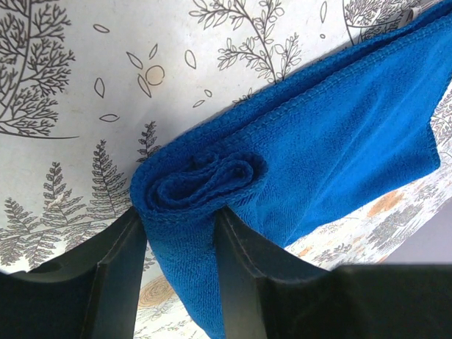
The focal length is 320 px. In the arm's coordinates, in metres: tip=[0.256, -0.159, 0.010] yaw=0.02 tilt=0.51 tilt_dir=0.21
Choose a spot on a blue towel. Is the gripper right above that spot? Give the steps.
Blue towel: at (323, 143)
Spot straight below the gripper: (179, 207)
Offset right in the picture ≈ 0.083 m
Offset up in the picture ≈ 0.010 m
Picture right, in the arm's axes = (cos(yaw), sin(yaw)) = (cos(0.02), sin(0.02)) = (1.000, 0.020)
Picture up, in the arm's axes = (-sin(yaw), cos(yaw)) = (-0.020, 1.000)
Move = offset right * picture right + offset up * picture up = 0.083 * (1.000, 0.020) + 0.010 * (-0.020, 1.000) = (0.083, 0.012) m
New position = tip + move = (0.256, -0.159) + (0.083, 0.012) = (0.339, -0.147) m
Distance to move = sqrt(0.083^2 + 0.012^2) = 0.084 m
Lined up (within 0.02 m)? 0.084 >= 0.02, so no
